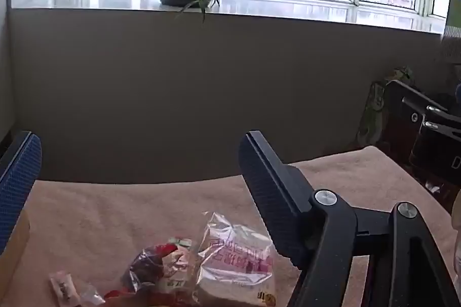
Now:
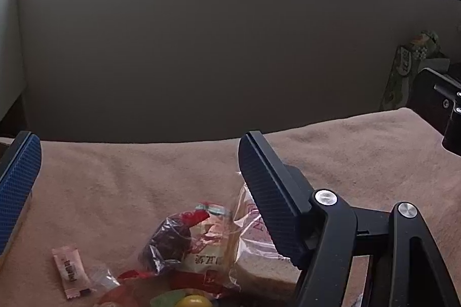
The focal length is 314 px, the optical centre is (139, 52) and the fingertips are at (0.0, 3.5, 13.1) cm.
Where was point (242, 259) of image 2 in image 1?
[203, 283]
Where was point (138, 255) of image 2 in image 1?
[119, 278]
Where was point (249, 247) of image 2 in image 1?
[209, 274]
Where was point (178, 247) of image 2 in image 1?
[152, 273]
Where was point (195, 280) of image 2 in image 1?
[167, 299]
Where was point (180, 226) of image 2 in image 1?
[154, 256]
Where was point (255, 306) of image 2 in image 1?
out of view
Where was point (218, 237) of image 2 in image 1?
[186, 265]
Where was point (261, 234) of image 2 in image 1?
[220, 263]
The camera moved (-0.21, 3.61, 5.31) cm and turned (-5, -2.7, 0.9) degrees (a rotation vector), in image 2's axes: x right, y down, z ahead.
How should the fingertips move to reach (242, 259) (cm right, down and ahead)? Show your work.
Same point in image 1: (203, 283)
Lens distortion: too large to triangulate
Depth ≈ 16.8 cm
Right of the camera ≈ 6.9 cm
Down from the camera ≈ 13.8 cm
From the fingertips = (right, down, depth) - fingertips = (6.9, 13.8, 16.8) - (0.0, 3.5, 13.1) = (6.9, 10.3, 3.7) cm
Between the fingers? no
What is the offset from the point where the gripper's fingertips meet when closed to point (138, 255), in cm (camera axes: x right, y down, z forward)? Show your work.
Same point in image 1: (119, 278)
Lens distortion: too large to triangulate
Depth ≈ 22.2 cm
Right of the camera ≈ -0.2 cm
Down from the camera ≈ 16.9 cm
From the fingertips = (right, down, depth) - fingertips = (-0.2, 16.9, 22.2) - (0.0, 3.5, 13.1) = (-0.2, 13.4, 9.1) cm
Between the fingers? no
